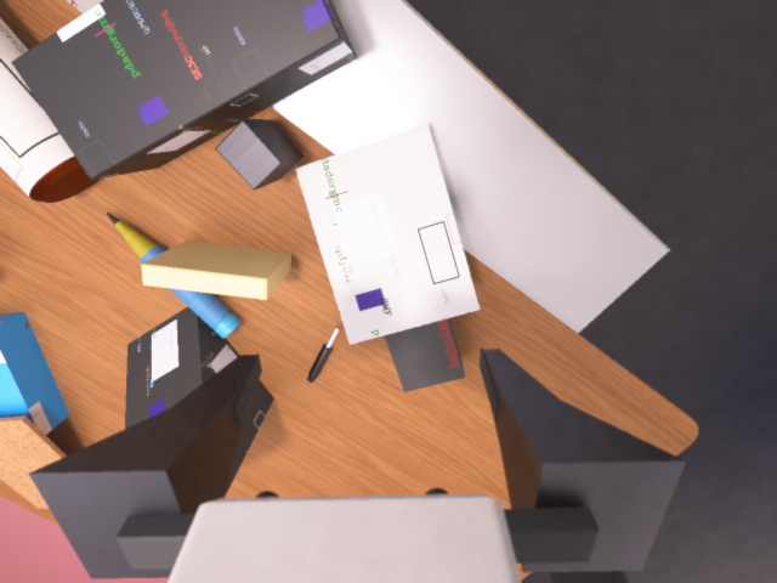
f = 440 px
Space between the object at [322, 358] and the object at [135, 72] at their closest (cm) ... 15
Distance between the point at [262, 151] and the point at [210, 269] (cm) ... 8
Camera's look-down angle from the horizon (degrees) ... 69
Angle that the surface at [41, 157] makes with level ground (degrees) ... 20
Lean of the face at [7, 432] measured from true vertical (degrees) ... 72
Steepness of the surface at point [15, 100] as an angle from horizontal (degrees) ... 40
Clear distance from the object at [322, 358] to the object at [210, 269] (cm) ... 5
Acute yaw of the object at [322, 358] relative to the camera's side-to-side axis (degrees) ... 63
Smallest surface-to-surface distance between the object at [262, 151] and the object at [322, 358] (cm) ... 11
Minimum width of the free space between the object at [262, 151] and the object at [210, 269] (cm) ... 5
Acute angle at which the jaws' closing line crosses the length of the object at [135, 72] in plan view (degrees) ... 24
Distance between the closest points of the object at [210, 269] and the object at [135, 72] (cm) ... 5
